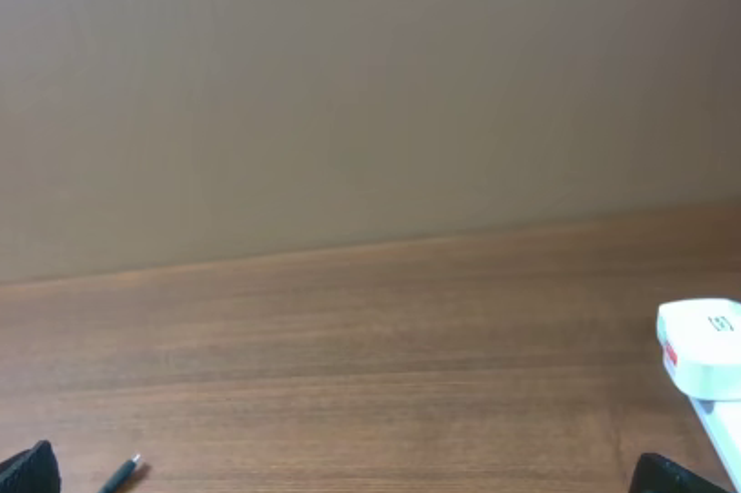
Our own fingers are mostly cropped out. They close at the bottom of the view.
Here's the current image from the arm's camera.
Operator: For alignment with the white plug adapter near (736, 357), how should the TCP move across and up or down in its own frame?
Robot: Right 7.7 inches, down 3.7 inches.
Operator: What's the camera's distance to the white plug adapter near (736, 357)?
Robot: 11.6 inches.
